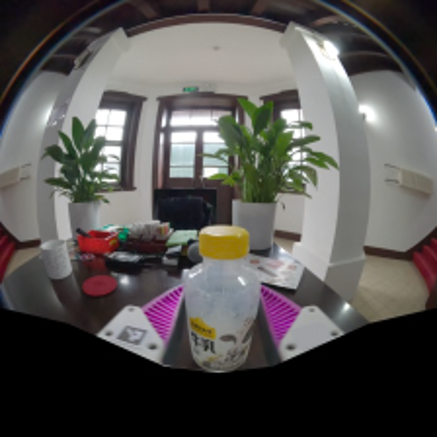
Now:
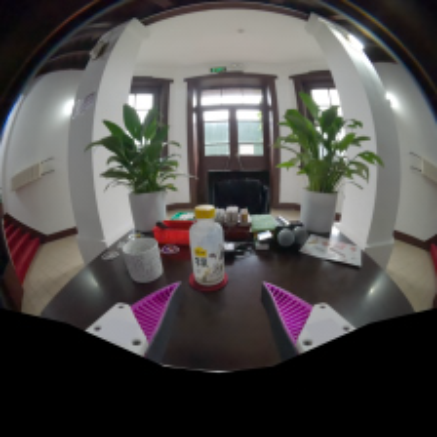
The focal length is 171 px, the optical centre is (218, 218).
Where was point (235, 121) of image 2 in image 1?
[201, 143]
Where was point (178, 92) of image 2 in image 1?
[149, 111]
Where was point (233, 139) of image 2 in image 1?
[198, 161]
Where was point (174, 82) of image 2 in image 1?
[147, 101]
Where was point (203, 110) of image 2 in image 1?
[172, 130]
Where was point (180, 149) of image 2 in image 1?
[147, 168]
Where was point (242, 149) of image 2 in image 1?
[207, 172]
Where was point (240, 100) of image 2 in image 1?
[209, 122]
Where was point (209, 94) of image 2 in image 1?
[179, 115]
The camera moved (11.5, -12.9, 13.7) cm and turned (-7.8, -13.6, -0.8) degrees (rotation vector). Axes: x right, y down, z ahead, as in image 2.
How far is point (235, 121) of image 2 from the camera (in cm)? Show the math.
In image 1: (201, 143)
Lens distortion: too large to triangulate
Depth: about 407.6 cm
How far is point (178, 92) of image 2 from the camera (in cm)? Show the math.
In image 1: (149, 111)
Lens distortion: too large to triangulate
Depth: about 381.0 cm
